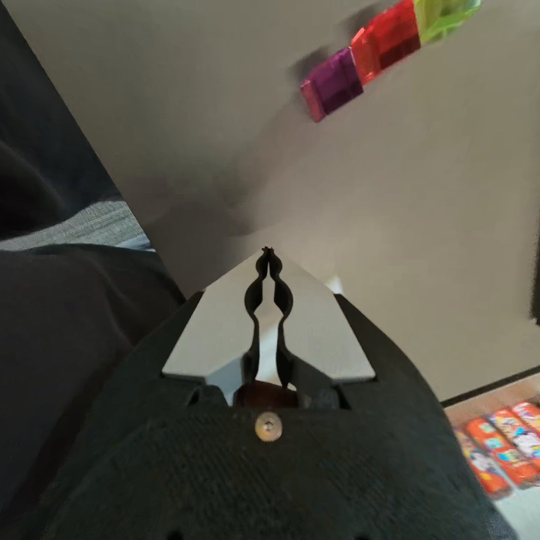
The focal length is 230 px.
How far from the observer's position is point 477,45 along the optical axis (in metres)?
0.150

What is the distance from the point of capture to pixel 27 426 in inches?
3.16

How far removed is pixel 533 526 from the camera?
3.897 feet

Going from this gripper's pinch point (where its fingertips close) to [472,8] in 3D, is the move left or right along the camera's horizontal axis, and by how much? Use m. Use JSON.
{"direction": "right", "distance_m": 0.110}

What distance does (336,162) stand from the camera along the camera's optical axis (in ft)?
0.550

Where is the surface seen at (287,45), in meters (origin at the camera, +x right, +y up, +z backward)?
(0.011, 0.138, -0.139)

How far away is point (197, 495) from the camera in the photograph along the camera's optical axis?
0.041 metres

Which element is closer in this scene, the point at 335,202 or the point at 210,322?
the point at 210,322

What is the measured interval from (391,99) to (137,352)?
209 millimetres

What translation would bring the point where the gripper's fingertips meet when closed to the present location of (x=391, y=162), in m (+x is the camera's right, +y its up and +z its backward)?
(0.092, 0.067, -0.019)

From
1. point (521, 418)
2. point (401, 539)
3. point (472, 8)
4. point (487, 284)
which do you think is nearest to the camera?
point (401, 539)

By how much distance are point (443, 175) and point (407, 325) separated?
14.1cm

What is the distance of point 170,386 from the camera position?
0.062 meters

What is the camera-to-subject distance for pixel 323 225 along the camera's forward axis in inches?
7.23

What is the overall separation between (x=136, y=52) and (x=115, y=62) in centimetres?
1.4

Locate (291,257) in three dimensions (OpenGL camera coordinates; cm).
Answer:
(1.8, 1.0, -19.1)

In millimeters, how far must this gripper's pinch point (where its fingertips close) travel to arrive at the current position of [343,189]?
77

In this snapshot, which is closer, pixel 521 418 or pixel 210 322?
pixel 210 322

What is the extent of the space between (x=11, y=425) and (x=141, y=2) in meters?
0.207

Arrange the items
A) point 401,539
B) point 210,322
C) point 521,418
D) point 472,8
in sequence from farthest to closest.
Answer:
point 521,418, point 472,8, point 210,322, point 401,539

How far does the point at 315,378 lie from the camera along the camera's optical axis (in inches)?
2.62

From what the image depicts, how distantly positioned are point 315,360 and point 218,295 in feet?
0.151

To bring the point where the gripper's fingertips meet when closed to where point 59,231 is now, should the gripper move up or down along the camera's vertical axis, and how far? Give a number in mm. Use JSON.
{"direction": "up", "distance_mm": 121}

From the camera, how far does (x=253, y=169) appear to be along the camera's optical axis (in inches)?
6.42

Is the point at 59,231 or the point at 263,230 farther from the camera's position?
the point at 59,231

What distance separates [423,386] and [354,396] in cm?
2.0

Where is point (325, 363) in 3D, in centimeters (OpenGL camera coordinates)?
(1.7, -2.8, -6.7)
